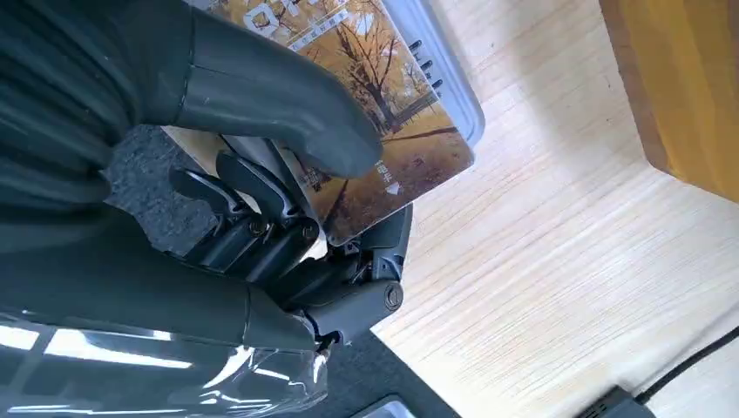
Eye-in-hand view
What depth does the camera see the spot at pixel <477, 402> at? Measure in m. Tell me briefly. Roughly 0.293 m from the viewpoint.
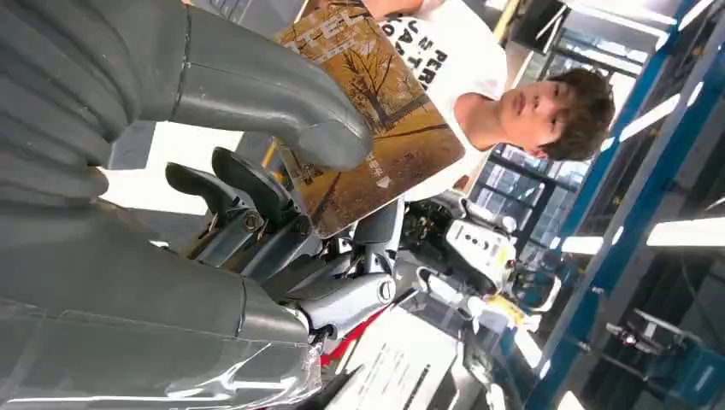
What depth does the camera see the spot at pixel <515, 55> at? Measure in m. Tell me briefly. Roughly 2.822 m from the viewpoint.
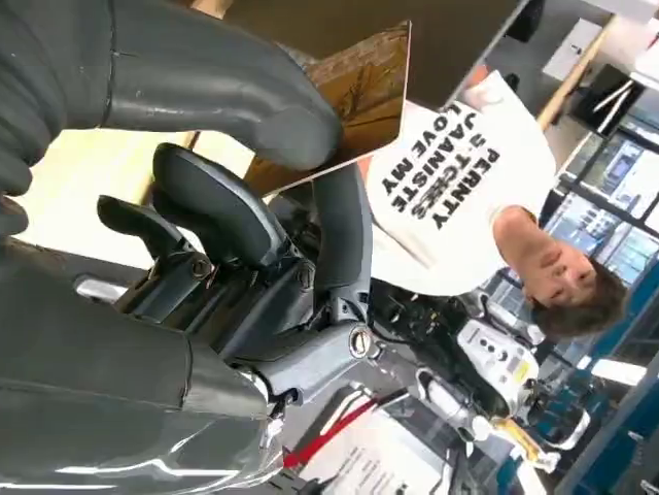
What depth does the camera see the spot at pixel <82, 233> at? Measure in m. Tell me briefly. Roughly 0.445 m from the viewpoint.
